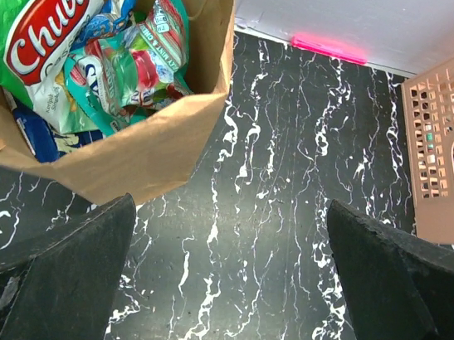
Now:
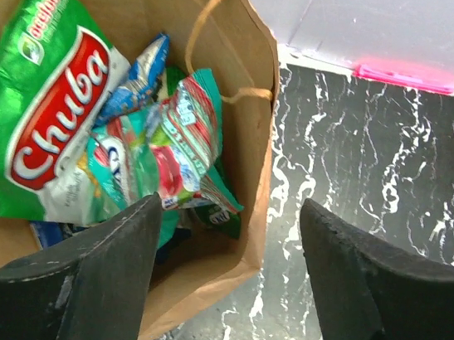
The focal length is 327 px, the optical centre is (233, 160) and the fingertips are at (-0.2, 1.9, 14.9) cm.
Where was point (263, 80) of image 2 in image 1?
out of view
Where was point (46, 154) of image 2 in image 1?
[35, 54]
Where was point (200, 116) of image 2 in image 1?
[173, 26]
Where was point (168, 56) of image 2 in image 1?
out of view
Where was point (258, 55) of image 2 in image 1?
out of view
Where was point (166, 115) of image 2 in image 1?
[144, 26]
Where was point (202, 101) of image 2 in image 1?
[174, 16]
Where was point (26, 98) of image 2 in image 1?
out of view
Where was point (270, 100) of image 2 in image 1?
out of view
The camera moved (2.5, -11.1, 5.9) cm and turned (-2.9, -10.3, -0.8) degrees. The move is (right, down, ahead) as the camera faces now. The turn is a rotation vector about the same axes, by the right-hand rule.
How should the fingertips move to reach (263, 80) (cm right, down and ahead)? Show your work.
Same point in image 1: out of view, so can't triangulate
Estimated depth ≈ 18.6 cm
Right of the camera = (x − centre x) × depth / focal length = (263 − 233) × 18.6 / 327 = 1.7 cm
Down from the camera = (y − centre y) × depth / focal length = (80 − 160) × 18.6 / 327 = -4.6 cm
Offset = (right, down, depth) − fingertips = (1.7, -4.6, 18.6) − (-0.2, 1.9, 14.9) = (1.9, -6.5, 3.7) cm
Between the fingers? no
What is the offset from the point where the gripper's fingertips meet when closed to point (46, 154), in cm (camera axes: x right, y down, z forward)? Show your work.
Same point in image 1: (35, 54)
Lens distortion: small
Corrected for the turn = (35, 54) rotated by (2.9, 10.3, 0.8) degrees = (107, 43)
Disparity in y = 43 − 154 = -111 px
Pixels from centre = 43 − 160 = -117 px
Depth = (focal length × move down − pixels from centre × move ahead) / disparity = (327 × (-11.1) − (-117) × 5.9) / (-111) = (-3629.7 − (-690.3)) / (-111) = -2939.4 / (-111) = 26.5 cm
Right of the camera ≈ -15.4 cm
Down from the camera ≈ -0.5 cm
Offset = (right, down, depth) − fingertips = (-15.4, -0.5, 26.5) − (-0.2, 1.9, 14.9) = (-15.2, -2.4, 11.6) cm
Between the fingers? no
